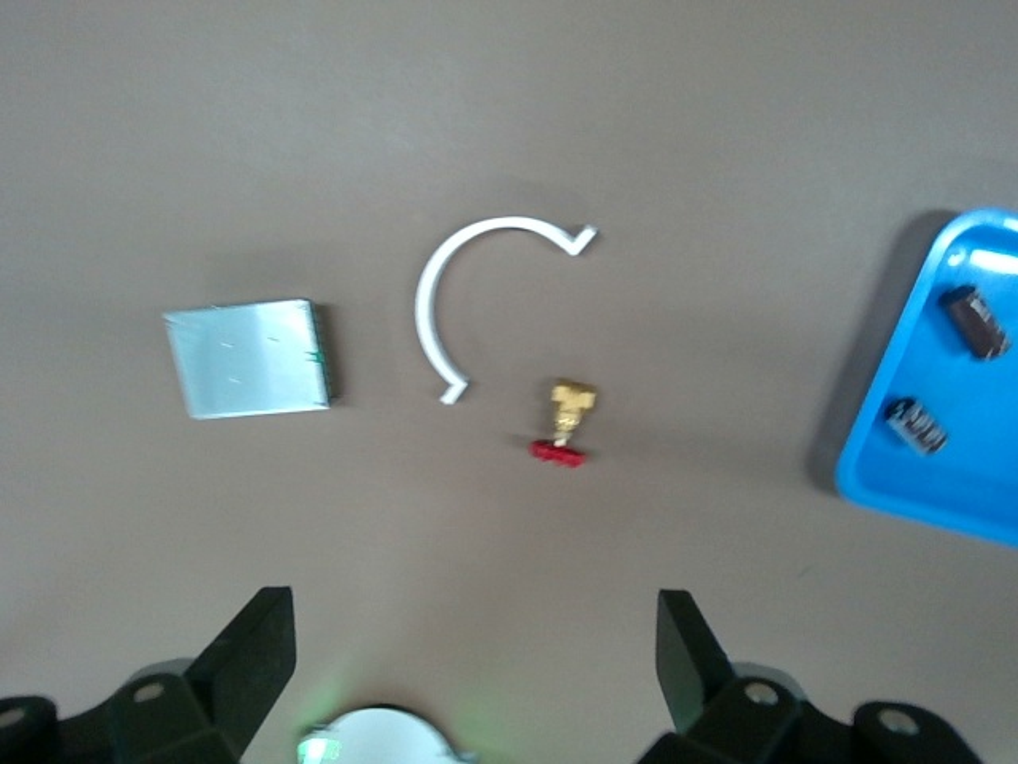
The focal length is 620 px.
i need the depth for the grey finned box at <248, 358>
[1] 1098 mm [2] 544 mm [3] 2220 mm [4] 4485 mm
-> 2
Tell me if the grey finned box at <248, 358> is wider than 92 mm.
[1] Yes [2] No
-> 1
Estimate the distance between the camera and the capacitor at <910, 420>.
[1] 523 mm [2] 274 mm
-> 1
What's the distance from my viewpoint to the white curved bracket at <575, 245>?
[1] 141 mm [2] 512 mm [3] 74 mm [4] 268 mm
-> 2
